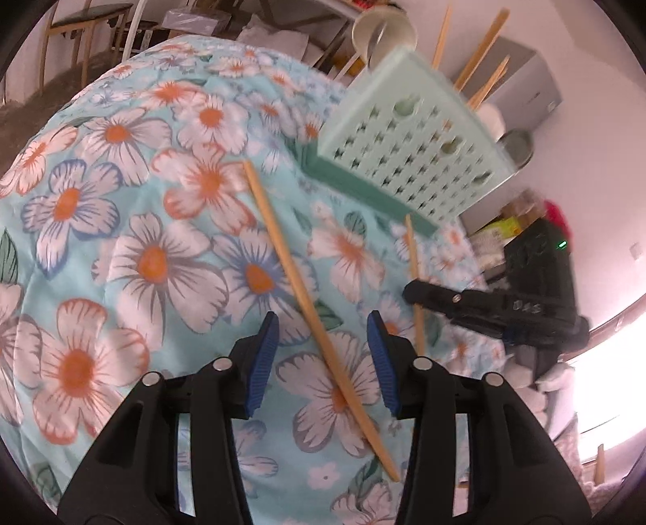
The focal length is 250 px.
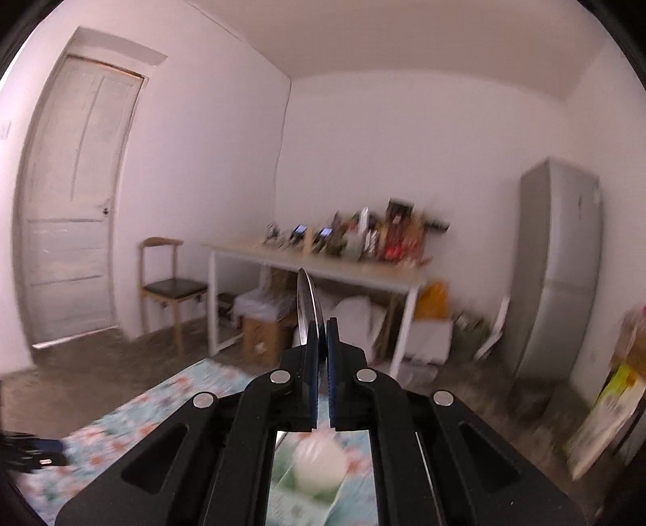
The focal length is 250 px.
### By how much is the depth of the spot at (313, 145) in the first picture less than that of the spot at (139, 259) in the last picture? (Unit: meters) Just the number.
1.205

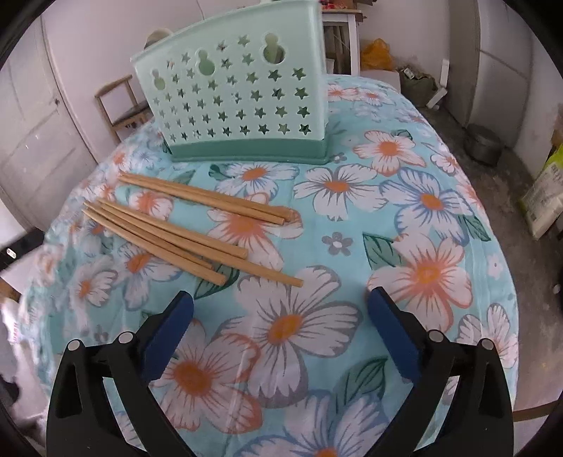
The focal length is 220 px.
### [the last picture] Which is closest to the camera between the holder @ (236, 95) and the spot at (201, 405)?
spot at (201, 405)

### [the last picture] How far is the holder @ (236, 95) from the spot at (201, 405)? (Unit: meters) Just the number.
0.212

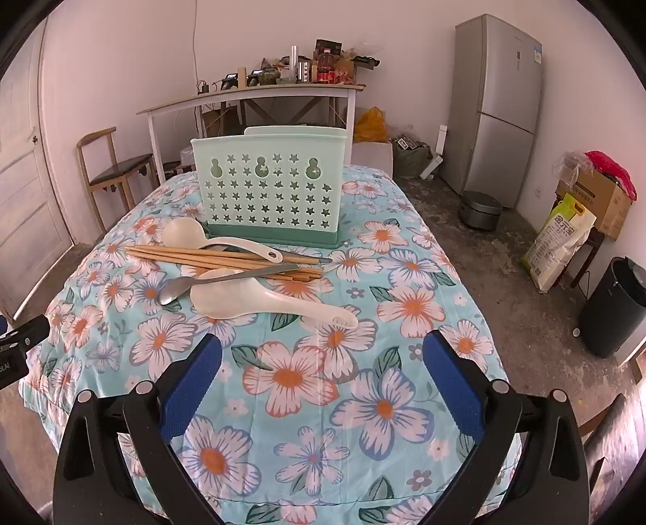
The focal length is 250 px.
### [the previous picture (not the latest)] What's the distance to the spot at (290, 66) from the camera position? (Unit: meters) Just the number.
0.119

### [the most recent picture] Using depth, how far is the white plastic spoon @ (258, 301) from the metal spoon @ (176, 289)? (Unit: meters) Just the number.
0.095

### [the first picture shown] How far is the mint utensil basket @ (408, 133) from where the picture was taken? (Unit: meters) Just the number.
0.181

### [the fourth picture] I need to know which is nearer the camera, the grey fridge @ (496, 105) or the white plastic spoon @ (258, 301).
white plastic spoon

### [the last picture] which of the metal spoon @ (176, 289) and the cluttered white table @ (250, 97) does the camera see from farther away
cluttered white table

